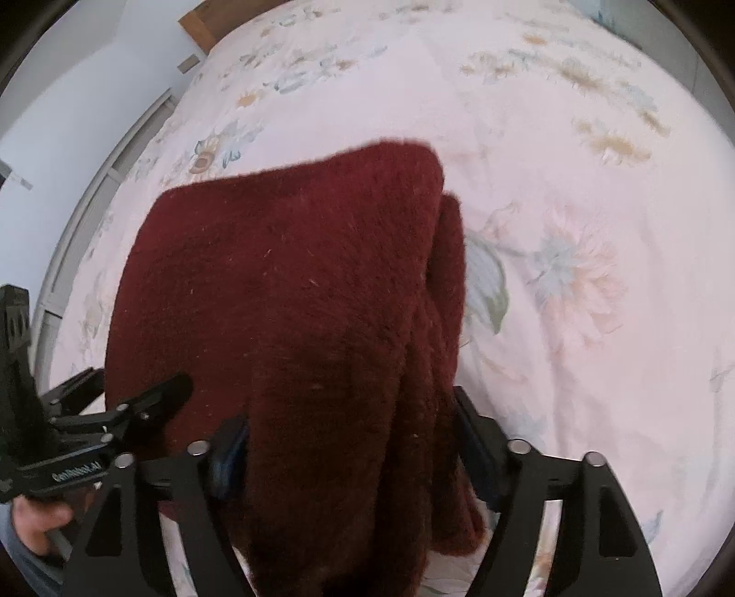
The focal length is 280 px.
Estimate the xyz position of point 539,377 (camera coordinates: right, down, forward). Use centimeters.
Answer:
(9.6, 3.5, 13.0)

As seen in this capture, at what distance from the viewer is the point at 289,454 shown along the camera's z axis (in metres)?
0.07

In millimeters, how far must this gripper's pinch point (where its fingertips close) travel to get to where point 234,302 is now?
81

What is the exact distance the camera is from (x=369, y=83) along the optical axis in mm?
282

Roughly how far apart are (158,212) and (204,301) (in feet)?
0.36

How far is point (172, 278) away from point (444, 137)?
238mm

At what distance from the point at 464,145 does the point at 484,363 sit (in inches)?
6.87

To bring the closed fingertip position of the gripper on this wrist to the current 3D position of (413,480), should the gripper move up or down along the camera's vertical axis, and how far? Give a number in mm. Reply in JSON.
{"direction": "down", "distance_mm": 21}

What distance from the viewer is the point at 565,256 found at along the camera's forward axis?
142mm

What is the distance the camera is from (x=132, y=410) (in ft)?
0.33

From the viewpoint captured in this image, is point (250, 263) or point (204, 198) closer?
point (250, 263)

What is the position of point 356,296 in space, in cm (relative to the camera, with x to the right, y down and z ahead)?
(-0.2, -0.5, 9.3)

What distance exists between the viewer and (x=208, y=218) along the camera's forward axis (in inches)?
6.38

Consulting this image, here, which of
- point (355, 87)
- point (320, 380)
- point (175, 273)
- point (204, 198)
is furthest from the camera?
point (355, 87)

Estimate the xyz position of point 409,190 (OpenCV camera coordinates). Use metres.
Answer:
(0.019, -0.050, 0.108)

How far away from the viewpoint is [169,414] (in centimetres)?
11.9

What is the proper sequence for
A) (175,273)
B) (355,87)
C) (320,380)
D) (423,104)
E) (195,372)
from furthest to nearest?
(355,87)
(423,104)
(175,273)
(195,372)
(320,380)

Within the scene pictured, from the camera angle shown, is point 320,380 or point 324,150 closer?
point 320,380

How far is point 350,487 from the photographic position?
0.07 m

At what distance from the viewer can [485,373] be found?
0.466 feet

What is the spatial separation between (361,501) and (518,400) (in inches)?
4.06

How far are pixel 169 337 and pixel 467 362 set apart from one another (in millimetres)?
171

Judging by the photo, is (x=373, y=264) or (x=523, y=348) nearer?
(x=373, y=264)

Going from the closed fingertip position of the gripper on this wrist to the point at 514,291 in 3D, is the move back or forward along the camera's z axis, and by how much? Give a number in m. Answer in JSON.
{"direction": "forward", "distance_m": 0.020}

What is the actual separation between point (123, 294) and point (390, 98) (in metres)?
0.32

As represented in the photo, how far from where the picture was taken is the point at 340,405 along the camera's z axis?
82 mm

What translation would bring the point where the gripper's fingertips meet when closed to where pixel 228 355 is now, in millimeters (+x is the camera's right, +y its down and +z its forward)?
(-68, -15, 1)
